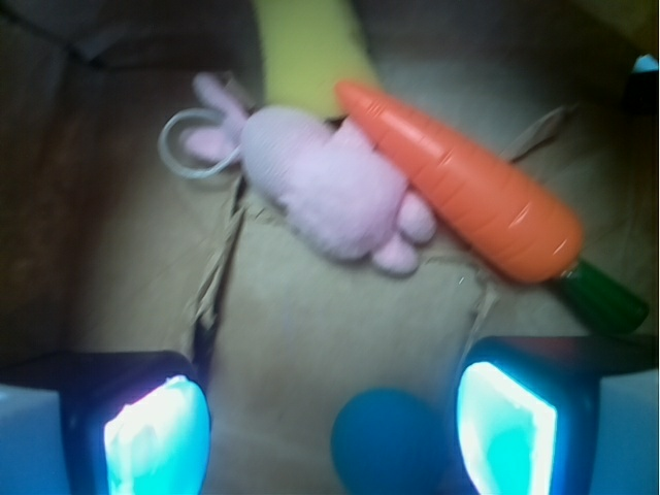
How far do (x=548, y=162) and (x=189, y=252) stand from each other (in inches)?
5.93

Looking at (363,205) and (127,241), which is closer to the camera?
(363,205)

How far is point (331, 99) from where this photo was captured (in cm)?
11.5

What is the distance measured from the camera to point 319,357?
0.470ft

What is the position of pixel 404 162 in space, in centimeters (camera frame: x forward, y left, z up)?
(11.1, -3.0, 3.0)

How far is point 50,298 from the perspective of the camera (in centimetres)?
16.7

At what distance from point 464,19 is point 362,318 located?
12.2 centimetres

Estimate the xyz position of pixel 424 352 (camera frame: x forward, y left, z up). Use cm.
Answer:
(13.5, -4.4, -4.0)

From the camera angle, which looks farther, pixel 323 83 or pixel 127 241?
pixel 127 241

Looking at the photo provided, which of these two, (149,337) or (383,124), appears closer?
(383,124)

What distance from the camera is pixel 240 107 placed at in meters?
0.128

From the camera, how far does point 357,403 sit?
0.122 metres

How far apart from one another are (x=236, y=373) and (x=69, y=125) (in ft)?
0.483

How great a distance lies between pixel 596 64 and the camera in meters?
0.111

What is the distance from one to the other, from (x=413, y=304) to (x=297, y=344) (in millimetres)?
51

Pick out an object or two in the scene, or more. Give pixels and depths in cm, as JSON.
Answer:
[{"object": "pink plush toy", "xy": [325, 190], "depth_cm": 11.2}, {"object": "orange carrot", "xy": [459, 196], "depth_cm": 10.7}, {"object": "blue ball", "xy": [389, 441], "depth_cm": 11.1}]

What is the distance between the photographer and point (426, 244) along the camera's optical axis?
0.444ft

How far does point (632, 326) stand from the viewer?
0.334 feet
